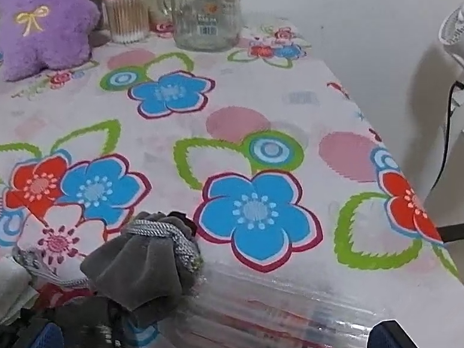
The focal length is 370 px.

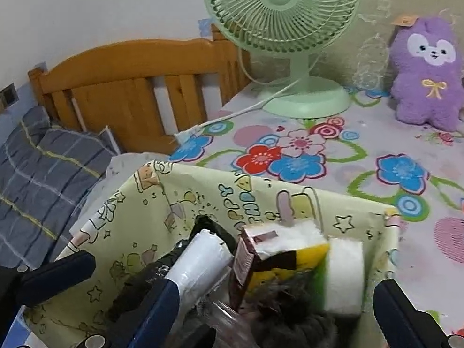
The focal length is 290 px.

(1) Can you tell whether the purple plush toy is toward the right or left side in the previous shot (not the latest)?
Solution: left
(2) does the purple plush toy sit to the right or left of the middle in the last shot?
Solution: right
